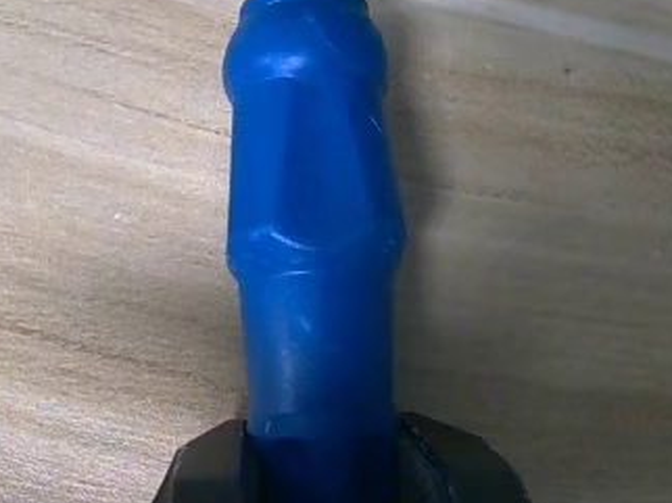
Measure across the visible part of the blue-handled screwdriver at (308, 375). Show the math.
Actual size ≈ 1.6 cm
Edge pixels: (247, 377), (391, 373)
Apparent size = √((391 − 247)² + (377 − 373)²) = 144 px
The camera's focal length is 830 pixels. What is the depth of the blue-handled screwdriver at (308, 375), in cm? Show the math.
Depth = focal length × actual size / apparent size = 830 × 1.6 / 144 = 9.2 cm
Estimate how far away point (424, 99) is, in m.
0.109
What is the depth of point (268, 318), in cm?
9.0
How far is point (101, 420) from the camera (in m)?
0.108
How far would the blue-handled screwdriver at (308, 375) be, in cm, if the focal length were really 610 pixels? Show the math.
Depth = focal length × actual size / apparent size = 610 × 1.6 / 144 = 6.8 cm
